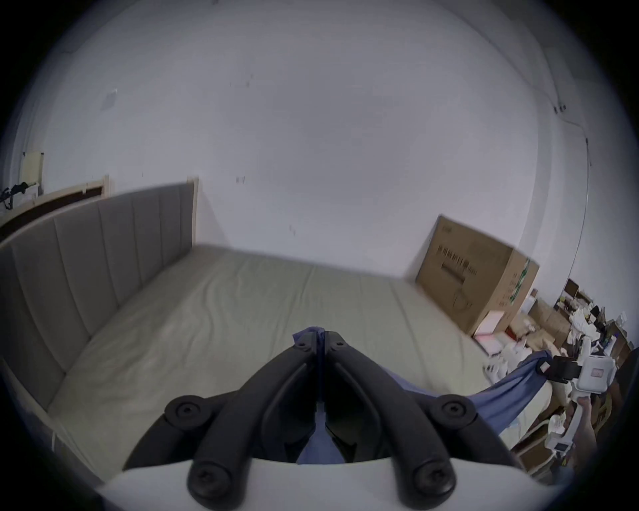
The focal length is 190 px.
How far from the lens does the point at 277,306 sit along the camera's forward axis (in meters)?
0.669

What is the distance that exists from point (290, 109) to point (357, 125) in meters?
0.365

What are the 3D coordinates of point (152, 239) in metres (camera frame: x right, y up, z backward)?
(-0.659, 0.067, -0.556)

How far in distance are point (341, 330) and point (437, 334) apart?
1.526 feet

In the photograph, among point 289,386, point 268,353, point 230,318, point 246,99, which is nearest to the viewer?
point 289,386

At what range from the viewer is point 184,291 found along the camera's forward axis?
585 millimetres

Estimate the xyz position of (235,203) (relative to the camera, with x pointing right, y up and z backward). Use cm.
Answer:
(-46.3, 29.0, -94.6)

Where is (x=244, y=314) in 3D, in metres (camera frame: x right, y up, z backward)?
(-0.251, -0.194, -0.582)

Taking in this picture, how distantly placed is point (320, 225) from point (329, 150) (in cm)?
41.7

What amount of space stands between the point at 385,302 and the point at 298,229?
603 millimetres

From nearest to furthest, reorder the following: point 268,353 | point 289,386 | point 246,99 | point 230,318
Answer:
1. point 289,386
2. point 268,353
3. point 230,318
4. point 246,99

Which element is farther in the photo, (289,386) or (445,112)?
(445,112)

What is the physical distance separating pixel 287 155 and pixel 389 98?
0.689 meters

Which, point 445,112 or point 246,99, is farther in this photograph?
point 445,112

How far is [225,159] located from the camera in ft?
2.774

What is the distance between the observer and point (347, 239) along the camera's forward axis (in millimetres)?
1103

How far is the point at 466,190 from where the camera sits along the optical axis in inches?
40.79

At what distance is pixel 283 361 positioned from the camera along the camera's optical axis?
0.254 feet

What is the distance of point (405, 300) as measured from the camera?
3.080 ft

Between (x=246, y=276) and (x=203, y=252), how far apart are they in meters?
0.341

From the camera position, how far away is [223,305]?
59.1cm

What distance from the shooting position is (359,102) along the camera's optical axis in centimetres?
79.1

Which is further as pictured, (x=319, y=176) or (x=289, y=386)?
(x=319, y=176)
